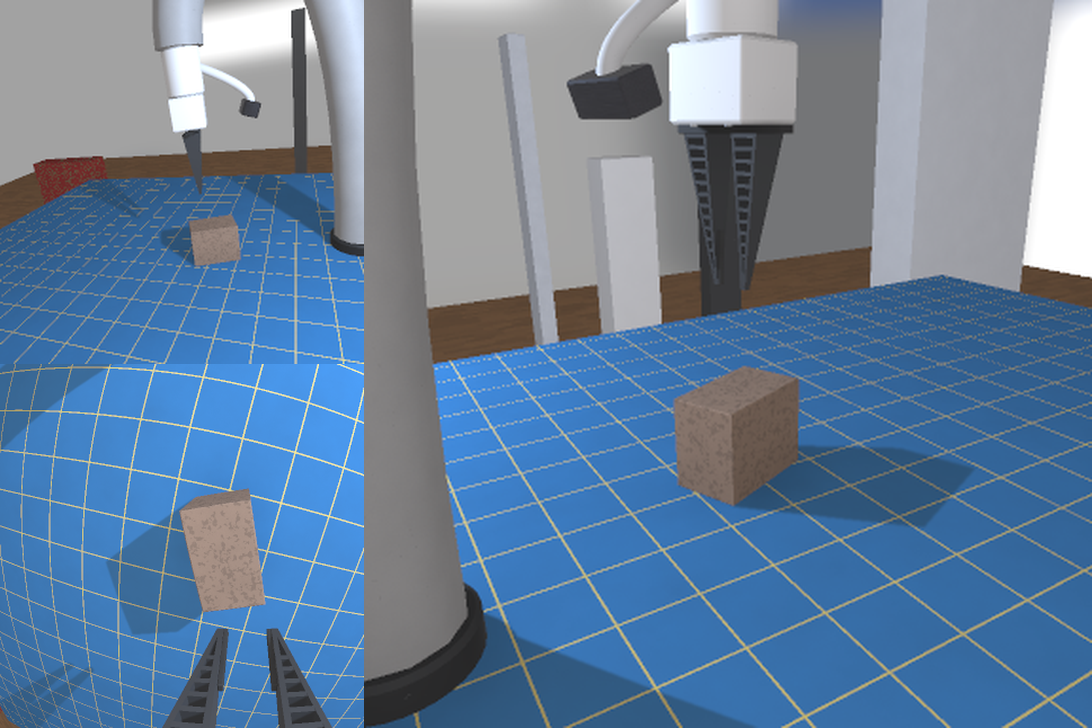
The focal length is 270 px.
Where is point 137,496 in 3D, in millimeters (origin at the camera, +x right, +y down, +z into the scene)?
(-46, -50, 277)

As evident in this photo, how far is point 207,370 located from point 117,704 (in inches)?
19.11

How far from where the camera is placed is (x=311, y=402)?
21.0cm

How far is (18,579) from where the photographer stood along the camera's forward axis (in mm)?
357

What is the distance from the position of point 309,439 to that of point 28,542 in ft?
1.162

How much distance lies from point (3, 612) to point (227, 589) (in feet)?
1.303

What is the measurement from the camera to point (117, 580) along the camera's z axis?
0.315 m

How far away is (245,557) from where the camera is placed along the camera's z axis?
19.9cm

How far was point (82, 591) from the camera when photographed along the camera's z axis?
13.11 inches

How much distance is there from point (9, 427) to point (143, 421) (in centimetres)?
19.5

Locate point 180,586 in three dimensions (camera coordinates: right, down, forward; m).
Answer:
(-0.002, 0.044, 0.300)

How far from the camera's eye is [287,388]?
211 mm

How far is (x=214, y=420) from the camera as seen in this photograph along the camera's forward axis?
0.237 meters

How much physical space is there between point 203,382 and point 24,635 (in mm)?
447

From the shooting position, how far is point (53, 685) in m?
0.430

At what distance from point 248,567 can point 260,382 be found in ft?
0.560

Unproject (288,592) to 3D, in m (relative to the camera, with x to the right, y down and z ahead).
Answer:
(0.114, 0.050, 0.275)

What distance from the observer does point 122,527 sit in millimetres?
292
